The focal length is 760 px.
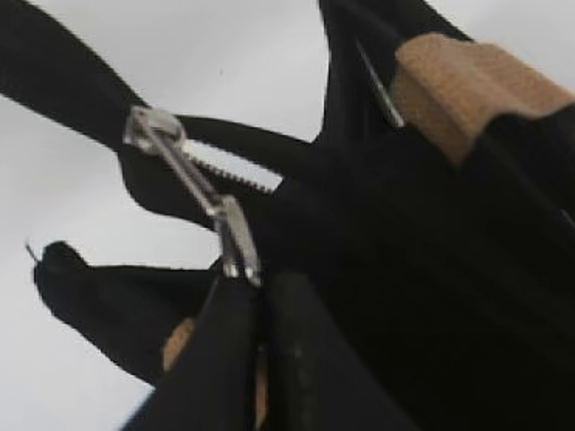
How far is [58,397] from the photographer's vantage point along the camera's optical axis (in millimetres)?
352

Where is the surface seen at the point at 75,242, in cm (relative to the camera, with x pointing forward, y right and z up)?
(36.5, -10.2, -1.3)

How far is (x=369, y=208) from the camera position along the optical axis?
16.1cm

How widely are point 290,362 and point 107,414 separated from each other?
27.6cm

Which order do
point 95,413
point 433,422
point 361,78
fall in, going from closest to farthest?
1. point 433,422
2. point 361,78
3. point 95,413

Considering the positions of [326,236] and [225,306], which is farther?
[326,236]

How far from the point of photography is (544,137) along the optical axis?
0.17 metres

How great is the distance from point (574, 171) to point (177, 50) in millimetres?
248

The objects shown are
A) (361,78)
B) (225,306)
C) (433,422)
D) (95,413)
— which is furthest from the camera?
(95,413)

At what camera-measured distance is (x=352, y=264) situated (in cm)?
15.9

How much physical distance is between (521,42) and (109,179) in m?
0.21

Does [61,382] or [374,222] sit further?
[61,382]

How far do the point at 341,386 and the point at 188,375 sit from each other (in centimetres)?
1.8

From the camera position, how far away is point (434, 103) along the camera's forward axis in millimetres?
165

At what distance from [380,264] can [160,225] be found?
0.711 ft

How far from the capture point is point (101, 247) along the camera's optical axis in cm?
36.2

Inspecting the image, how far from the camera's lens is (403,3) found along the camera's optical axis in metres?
0.18

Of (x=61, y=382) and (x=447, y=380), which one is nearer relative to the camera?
(x=447, y=380)

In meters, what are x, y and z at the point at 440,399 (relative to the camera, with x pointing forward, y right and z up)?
(0.152, 0.030, -0.036)

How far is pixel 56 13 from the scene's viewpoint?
0.39m

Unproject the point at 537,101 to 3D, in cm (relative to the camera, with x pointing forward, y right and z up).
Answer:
(17.8, 5.8, 2.7)

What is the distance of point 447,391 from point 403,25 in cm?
8.4

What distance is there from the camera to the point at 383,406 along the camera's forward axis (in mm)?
84
